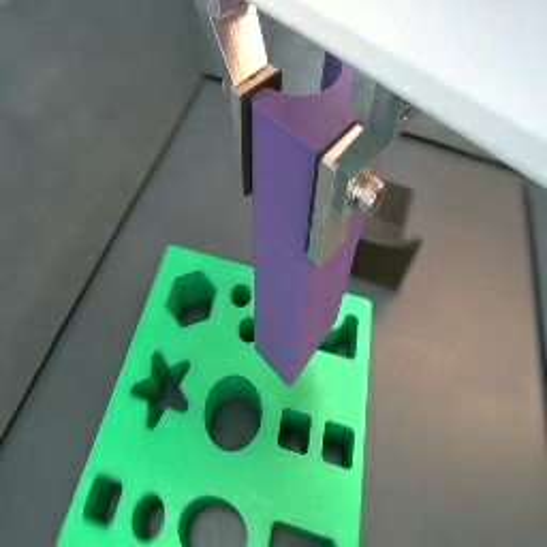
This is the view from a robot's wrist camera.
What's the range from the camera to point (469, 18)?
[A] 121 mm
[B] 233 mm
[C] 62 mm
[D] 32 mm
C
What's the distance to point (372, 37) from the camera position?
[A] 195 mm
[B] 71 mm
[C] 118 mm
B
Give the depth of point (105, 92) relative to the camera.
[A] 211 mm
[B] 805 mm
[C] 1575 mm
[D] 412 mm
D
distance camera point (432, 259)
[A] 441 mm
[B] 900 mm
A
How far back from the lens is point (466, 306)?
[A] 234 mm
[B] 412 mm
B
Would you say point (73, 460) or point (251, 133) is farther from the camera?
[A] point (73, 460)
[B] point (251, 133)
A
